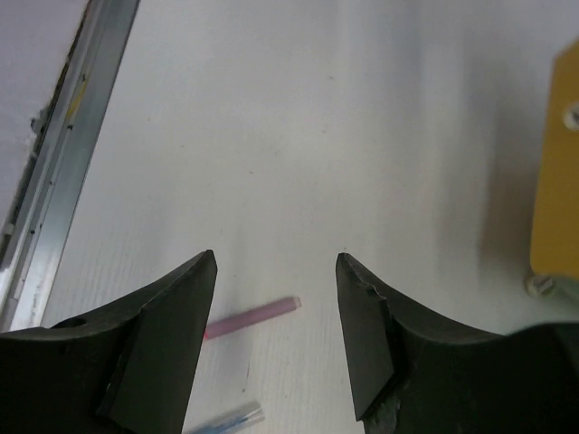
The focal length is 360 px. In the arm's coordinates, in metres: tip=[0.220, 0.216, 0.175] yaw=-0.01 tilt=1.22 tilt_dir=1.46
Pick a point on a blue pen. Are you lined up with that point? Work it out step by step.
Blue pen: pixel (226, 419)
Spot straight below the gripper: (231, 299)
Offset right in the picture ~ 0.002 m
Offset up in the picture ~ -0.090 m
Picture right, in the arm's axes = (cos(yaw), sin(yaw)) = (cos(-0.01), sin(-0.01)) = (1.000, -0.010)
Picture up, in the arm's axes = (-sin(yaw), cos(yaw)) = (0.010, 1.000)
Move = offset right * picture right + offset up * picture up = 0.002 * (1.000, -0.010) + (-0.090) * (0.010, 1.000) = (0.001, -0.090) m
New position = tip + move = (0.220, 0.216) + (0.001, -0.090) = (0.221, 0.126) m
Distance to move = sqrt(0.001**2 + (-0.090)**2) = 0.090 m
Lined up (within 0.02 m)? 0.090 >= 0.02, so no
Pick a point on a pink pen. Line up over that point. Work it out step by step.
Pink pen: pixel (253, 316)
Spot straight below the gripper: (231, 299)
Offset right in the picture ~ 0.018 m
Offset up in the picture ~ -0.014 m
Picture right, in the arm's axes = (cos(yaw), sin(yaw)) = (cos(-0.01), sin(-0.01)) = (1.000, -0.010)
Picture up, in the arm's axes = (-sin(yaw), cos(yaw)) = (0.010, 1.000)
Move = offset right * picture right + offset up * picture up = 0.018 * (1.000, -0.010) + (-0.014) * (0.010, 1.000) = (0.018, -0.014) m
New position = tip + move = (0.220, 0.216) + (0.018, -0.014) = (0.238, 0.202) m
Distance to move = sqrt(0.018**2 + (-0.014)**2) = 0.023 m
Already lined up (within 0.02 m)? 0.023 >= 0.02, so no
